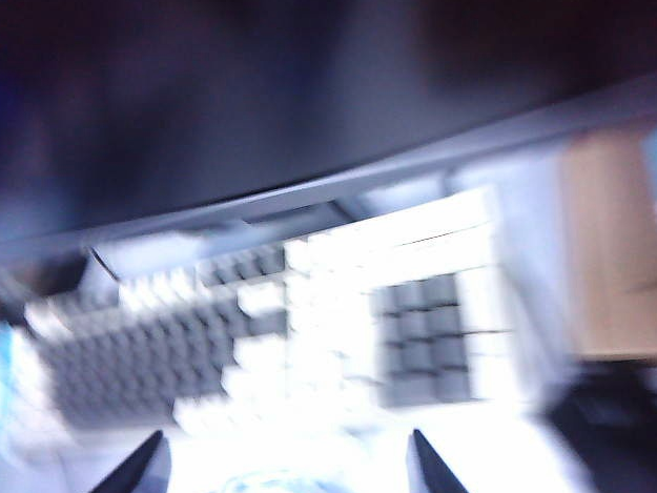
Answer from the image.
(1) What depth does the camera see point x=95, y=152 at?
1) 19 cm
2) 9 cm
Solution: 1) 19 cm
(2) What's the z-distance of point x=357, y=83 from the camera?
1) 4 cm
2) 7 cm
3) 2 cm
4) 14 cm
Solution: 4) 14 cm
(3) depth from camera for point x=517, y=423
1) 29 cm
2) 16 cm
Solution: 1) 29 cm
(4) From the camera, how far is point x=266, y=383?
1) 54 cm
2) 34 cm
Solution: 2) 34 cm
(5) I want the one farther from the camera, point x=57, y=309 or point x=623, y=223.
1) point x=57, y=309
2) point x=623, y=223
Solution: 1) point x=57, y=309
